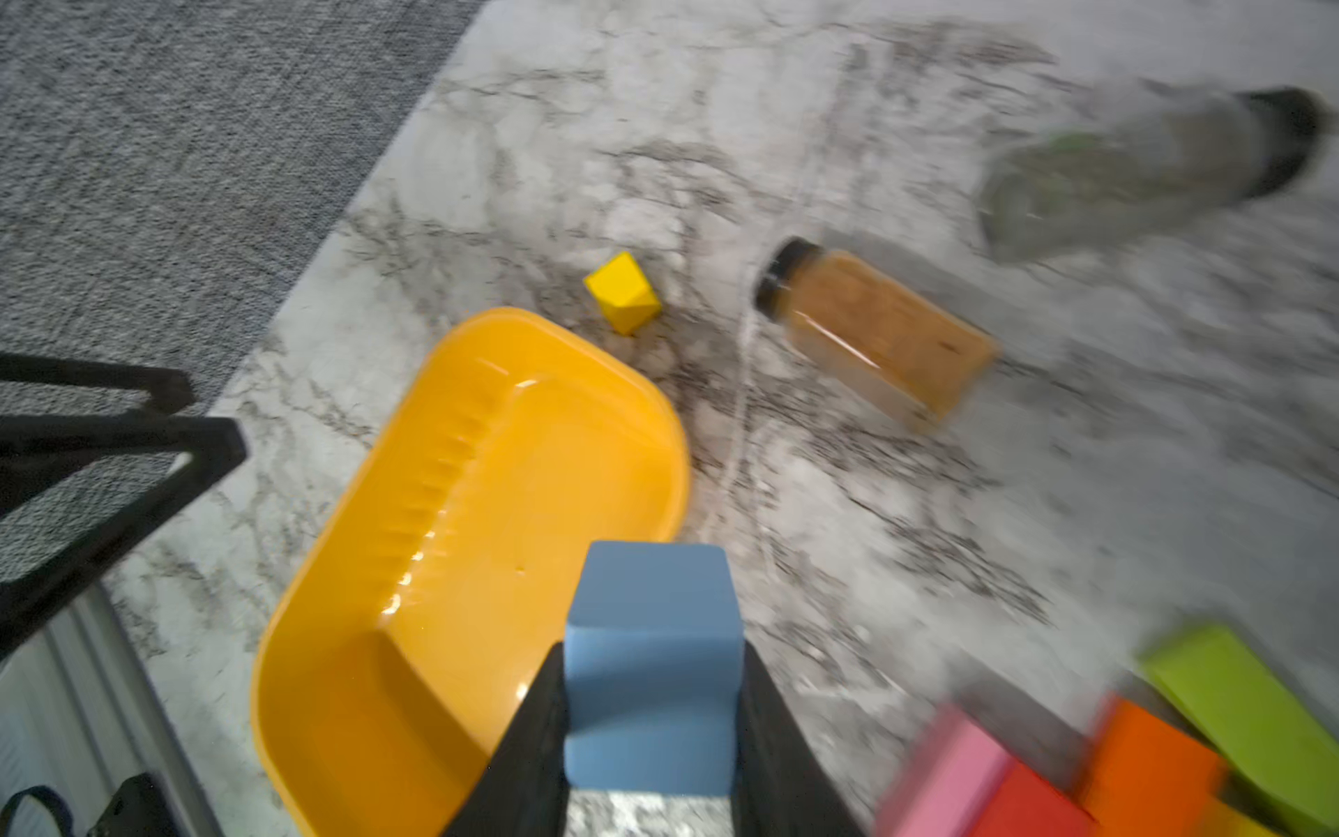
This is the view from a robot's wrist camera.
The physical width of the blue cube located at [653, 646] comes out to three centimetres.
From the camera's viewpoint, the farther of the blue cube located at [653, 646] and the yellow cube located at [621, 289] is the yellow cube.
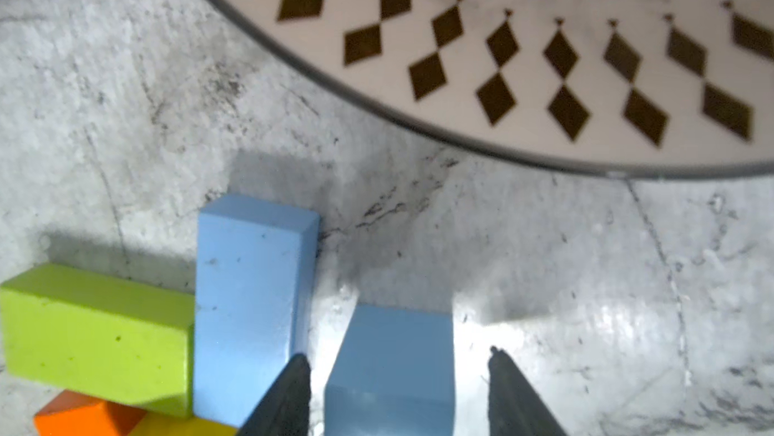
From the camera's viewpoint, the farther of the green brick located at [97, 334] and the blue brick located at [389, 389] is the green brick.
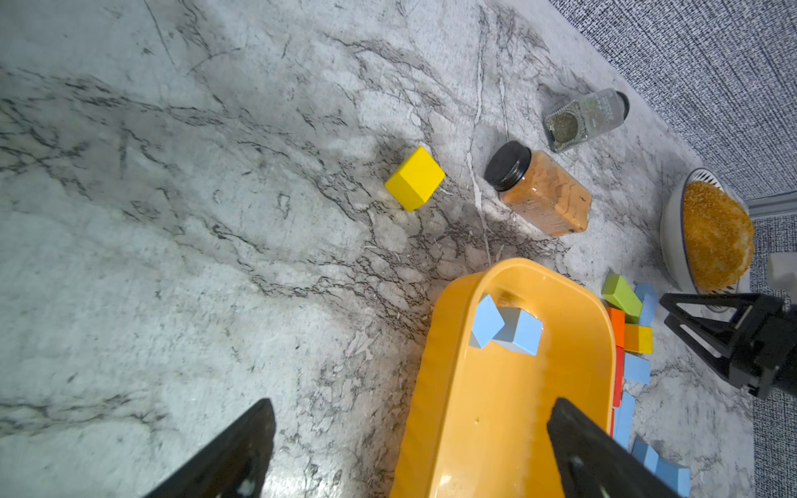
From the camera's viewpoint, the farther of the yellow cube located at [413, 182] and the yellow tray is the yellow tray.
